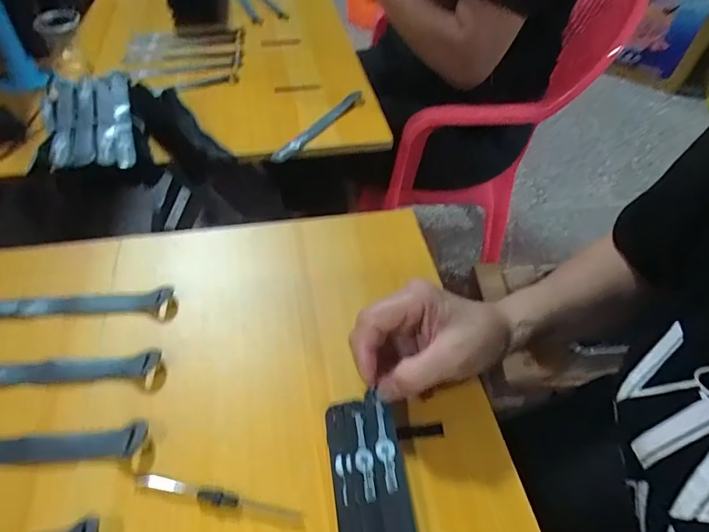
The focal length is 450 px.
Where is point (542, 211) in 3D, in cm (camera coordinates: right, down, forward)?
(60.8, -17.8, 150.8)

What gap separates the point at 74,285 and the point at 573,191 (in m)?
1.53

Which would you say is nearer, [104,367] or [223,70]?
[104,367]

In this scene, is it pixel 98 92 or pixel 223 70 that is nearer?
pixel 98 92

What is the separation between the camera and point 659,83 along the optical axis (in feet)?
5.91

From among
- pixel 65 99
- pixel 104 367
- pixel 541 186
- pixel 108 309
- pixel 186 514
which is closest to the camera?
pixel 186 514

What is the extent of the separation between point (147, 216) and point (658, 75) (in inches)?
75.77

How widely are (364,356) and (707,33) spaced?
2161 millimetres

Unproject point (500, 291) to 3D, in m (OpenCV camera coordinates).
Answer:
(0.299, 0.051, 0.950)

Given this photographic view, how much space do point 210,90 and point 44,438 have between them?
1.933 feet

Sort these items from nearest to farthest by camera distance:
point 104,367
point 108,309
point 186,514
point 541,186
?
point 186,514 < point 104,367 < point 108,309 < point 541,186

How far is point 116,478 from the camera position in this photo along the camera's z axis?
11.64 inches

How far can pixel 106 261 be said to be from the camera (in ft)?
1.34

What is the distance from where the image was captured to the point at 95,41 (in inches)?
38.97

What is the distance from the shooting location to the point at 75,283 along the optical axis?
389 mm

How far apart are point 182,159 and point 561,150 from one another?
55.96 inches

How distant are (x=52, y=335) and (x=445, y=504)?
33.8 centimetres

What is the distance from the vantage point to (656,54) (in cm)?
178.8

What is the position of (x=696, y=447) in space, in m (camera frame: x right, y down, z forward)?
(0.186, 0.099, 0.257)

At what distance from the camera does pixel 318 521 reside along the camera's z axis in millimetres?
291

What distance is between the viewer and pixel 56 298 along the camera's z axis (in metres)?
0.38

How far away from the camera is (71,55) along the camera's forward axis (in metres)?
0.71

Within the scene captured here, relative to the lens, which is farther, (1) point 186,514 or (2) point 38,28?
(2) point 38,28
